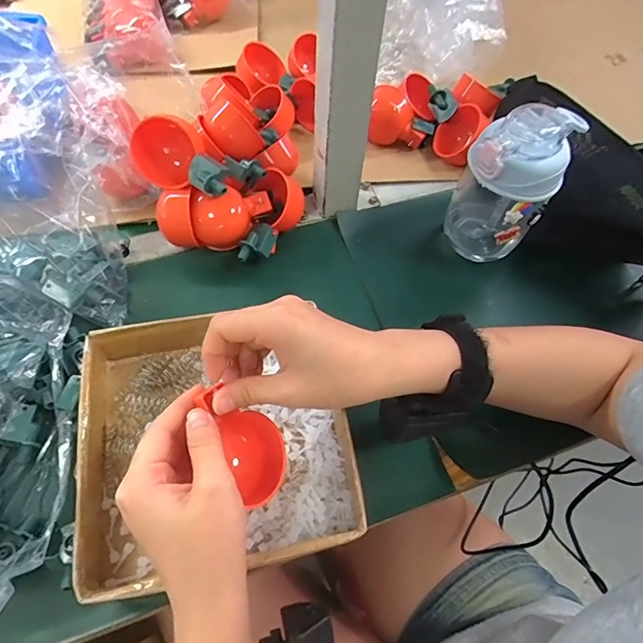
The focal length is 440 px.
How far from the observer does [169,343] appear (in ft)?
1.248

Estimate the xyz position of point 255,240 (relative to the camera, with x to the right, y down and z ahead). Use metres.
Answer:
(-0.065, -0.080, 0.433)

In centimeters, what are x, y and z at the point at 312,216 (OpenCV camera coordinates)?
(-1.0, -11.6, 48.1)

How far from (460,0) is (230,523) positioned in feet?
2.107

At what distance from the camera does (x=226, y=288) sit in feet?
1.466

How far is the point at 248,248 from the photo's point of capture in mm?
426

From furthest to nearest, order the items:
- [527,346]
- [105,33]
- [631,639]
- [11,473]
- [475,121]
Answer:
[105,33] → [475,121] → [11,473] → [527,346] → [631,639]

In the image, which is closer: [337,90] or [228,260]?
[337,90]

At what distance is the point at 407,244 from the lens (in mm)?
477

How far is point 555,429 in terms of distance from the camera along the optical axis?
36.2 centimetres

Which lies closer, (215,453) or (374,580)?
(215,453)

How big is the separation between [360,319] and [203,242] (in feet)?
0.574

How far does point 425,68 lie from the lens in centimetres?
56.4

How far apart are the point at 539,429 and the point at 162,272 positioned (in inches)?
14.87

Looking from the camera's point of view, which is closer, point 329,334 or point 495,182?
point 329,334

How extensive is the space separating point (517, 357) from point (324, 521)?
18.2 cm

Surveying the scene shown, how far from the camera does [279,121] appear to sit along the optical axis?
498mm

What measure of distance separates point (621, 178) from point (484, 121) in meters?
0.155

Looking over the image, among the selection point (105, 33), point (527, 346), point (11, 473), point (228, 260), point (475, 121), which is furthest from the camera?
point (105, 33)

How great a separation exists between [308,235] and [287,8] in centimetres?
45.2

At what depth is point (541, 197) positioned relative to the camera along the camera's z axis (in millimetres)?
375

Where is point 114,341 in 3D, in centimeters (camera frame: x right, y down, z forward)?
(-17.2, 1.6, 36.3)

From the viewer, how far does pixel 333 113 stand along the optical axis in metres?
0.376
